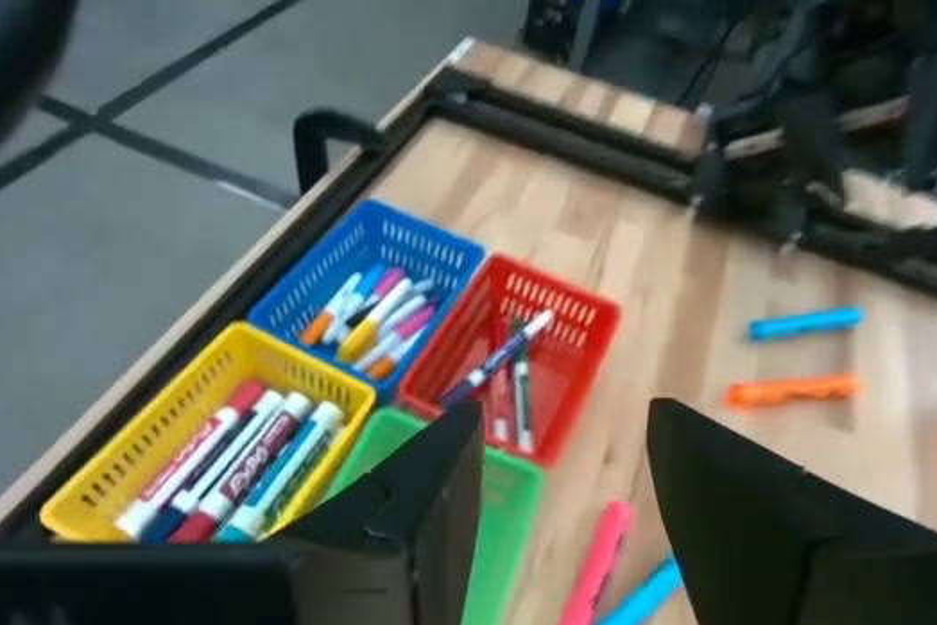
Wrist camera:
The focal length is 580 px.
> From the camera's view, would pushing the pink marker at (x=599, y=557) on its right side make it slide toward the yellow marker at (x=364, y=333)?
yes
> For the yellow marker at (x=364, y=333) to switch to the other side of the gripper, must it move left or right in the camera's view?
right
